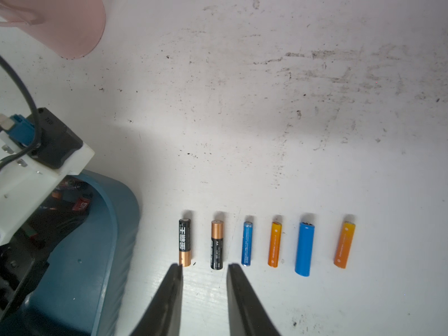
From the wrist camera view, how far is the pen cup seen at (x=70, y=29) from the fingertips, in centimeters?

27.5 cm

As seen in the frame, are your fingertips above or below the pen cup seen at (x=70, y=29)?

below

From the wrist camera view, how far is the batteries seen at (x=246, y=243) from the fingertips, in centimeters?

12.3 cm

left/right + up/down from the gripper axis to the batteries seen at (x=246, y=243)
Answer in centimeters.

5.0 cm to the right, then 7.2 cm down

